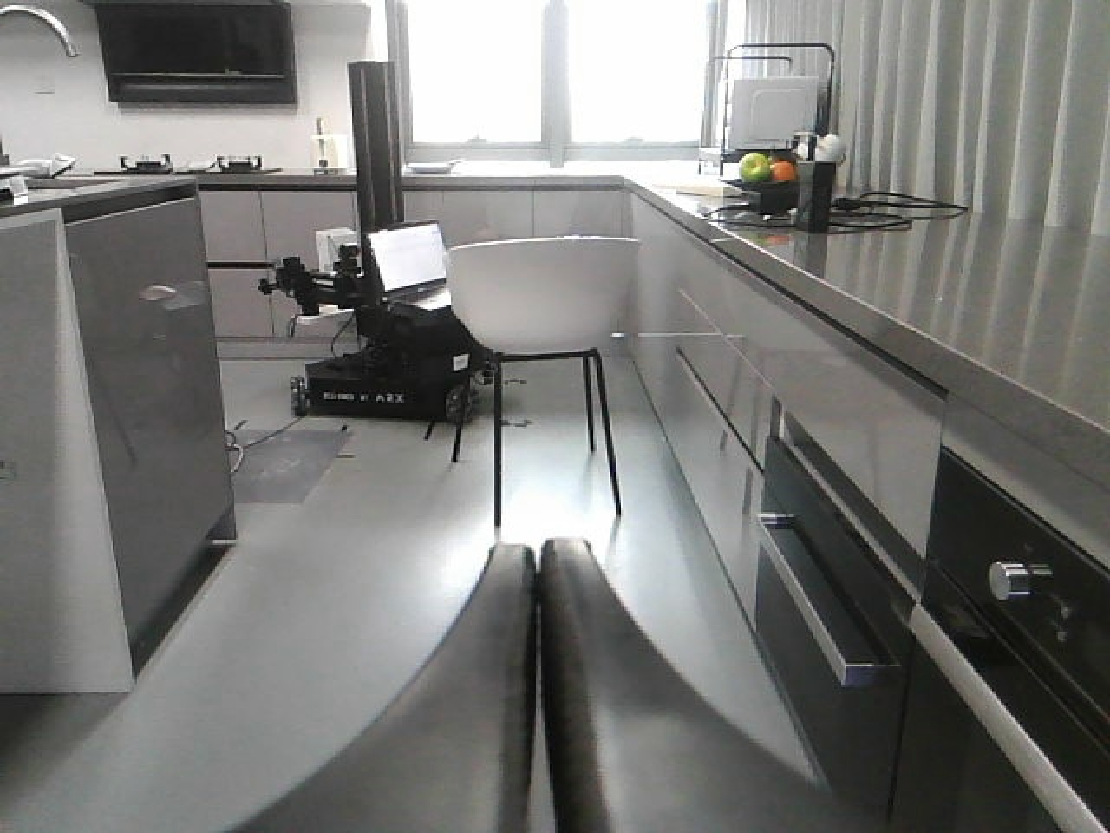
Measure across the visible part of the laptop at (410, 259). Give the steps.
Actual size ~ 31.6 cm
Edge pixels: (402, 225), (422, 307)
Size in pixels = sqrt((422 - 402)**2 + (307 - 225)**2) = 84 px
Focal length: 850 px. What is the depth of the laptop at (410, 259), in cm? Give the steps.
Depth = focal length * actual size / size in pixels = 850 * 31.6 / 84 = 319.8 cm
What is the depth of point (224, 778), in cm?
138.0
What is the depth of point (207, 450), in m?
2.062
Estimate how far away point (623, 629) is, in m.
0.091
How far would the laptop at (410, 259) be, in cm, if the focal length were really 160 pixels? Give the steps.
Depth = focal length * actual size / size in pixels = 160 * 31.6 / 84 = 60.2 cm
